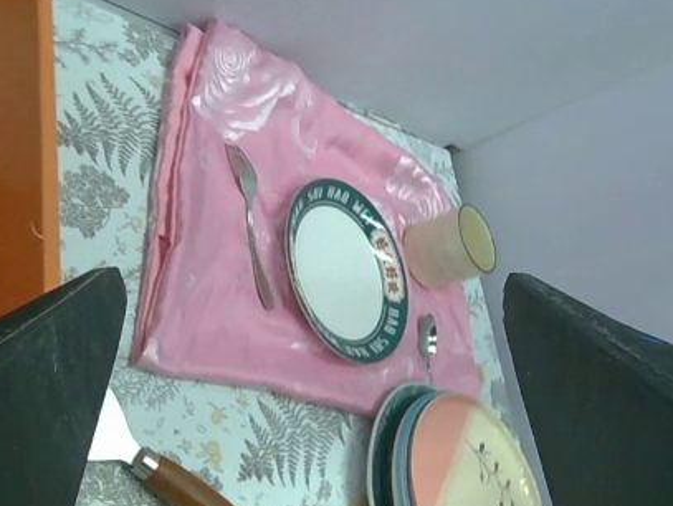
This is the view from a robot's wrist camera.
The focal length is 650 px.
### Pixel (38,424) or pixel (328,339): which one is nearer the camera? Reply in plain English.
Pixel (38,424) is closest.

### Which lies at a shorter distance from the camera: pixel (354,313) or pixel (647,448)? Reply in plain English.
I'd say pixel (647,448).

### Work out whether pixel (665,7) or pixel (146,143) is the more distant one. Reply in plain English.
My answer is pixel (665,7).

